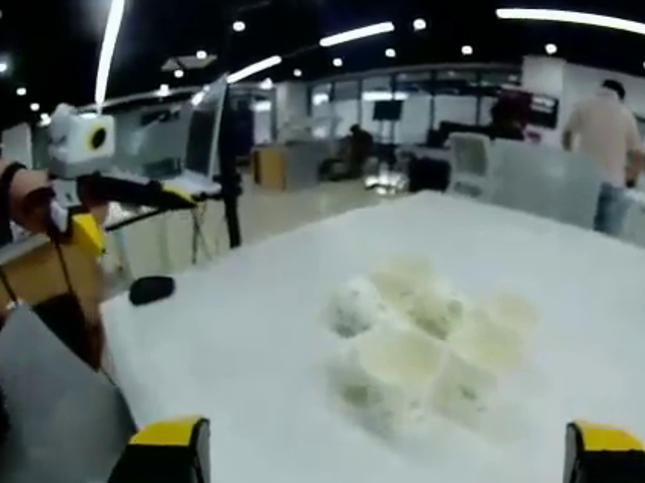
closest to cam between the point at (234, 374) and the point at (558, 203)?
point at (234, 374)
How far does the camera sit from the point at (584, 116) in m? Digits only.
1.62
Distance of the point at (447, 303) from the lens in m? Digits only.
0.37
